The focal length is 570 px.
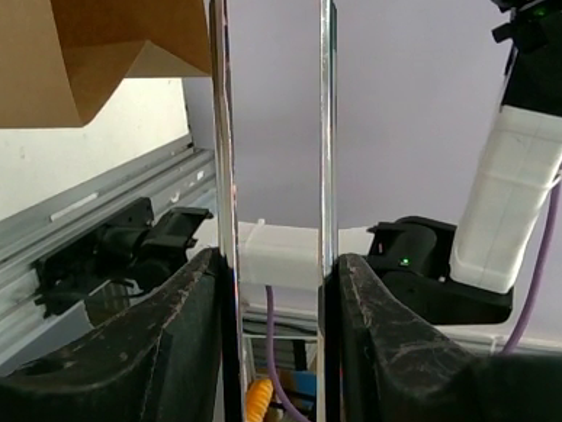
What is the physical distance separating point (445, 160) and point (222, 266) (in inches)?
28.02

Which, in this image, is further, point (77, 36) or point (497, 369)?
point (77, 36)

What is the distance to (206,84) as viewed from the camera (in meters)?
0.878

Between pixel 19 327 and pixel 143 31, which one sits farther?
pixel 19 327

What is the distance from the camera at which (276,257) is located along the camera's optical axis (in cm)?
58.9

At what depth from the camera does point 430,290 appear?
51.3cm

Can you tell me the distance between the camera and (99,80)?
9.55 inches

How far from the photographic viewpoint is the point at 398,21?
753 millimetres

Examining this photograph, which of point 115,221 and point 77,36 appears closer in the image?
point 77,36

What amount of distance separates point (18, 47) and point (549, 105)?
33.1 cm

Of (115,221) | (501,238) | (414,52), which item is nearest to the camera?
(501,238)

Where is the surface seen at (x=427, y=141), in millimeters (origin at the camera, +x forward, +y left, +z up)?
(801, -209, 99)

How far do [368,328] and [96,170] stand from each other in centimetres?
64.4

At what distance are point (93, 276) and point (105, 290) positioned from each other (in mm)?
37

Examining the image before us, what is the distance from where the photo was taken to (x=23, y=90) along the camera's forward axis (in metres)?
0.211

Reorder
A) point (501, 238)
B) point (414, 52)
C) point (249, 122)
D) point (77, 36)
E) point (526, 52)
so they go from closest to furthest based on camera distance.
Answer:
point (77, 36), point (526, 52), point (501, 238), point (414, 52), point (249, 122)

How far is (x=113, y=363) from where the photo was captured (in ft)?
0.256

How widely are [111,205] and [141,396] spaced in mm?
672

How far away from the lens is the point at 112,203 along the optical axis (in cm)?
72.3

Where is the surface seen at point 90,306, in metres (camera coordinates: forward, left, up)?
(0.694, 0.228, -0.115)

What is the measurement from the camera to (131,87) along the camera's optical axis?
0.741 metres

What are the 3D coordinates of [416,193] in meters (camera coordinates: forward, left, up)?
(0.839, -0.201, 0.026)

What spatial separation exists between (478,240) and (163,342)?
0.426 m
